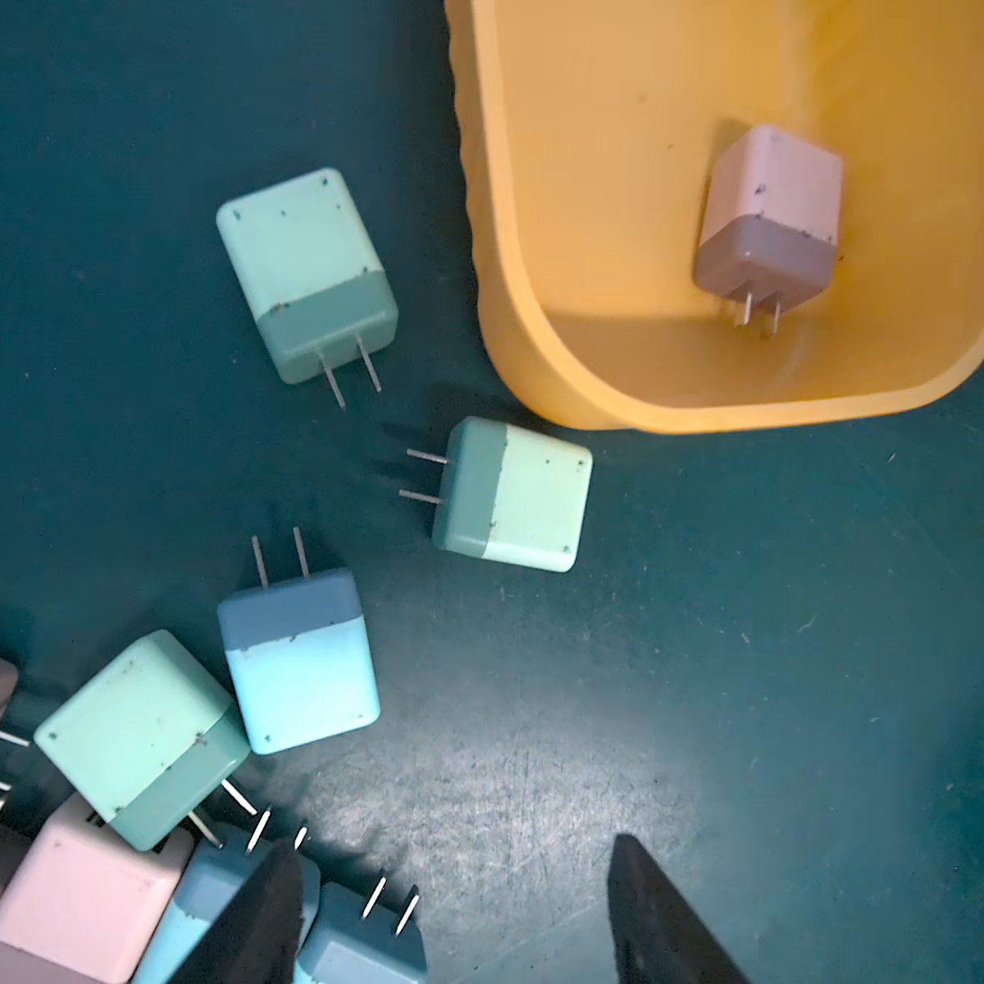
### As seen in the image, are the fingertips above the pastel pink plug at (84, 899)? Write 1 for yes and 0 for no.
1.

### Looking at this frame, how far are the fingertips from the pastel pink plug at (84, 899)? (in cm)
Around 13.3 cm.

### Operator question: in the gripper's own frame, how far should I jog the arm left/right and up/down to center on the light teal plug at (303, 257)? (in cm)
Left by 4.5 cm, then up by 8.0 cm.

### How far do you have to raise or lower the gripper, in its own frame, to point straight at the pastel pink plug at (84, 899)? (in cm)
Down by 7.3 cm.

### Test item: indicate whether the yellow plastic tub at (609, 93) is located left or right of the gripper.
Right.

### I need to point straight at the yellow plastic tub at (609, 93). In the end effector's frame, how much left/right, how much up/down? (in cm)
Right by 5.6 cm, then up by 12.8 cm.

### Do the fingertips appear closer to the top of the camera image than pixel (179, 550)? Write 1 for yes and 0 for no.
0.

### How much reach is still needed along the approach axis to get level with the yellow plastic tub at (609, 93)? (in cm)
Around 18.3 cm.

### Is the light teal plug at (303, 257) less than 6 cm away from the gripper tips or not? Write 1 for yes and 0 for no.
0

